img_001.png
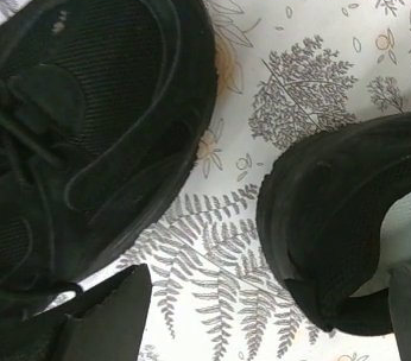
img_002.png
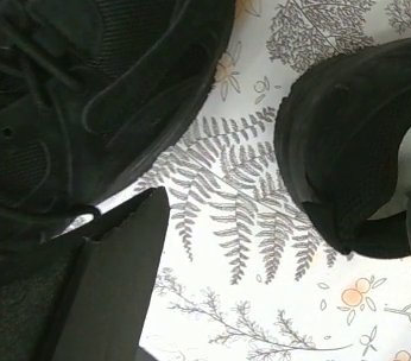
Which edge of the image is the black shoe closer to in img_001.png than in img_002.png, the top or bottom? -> bottom
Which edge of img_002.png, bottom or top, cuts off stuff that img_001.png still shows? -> top
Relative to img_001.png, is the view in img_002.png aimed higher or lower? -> lower
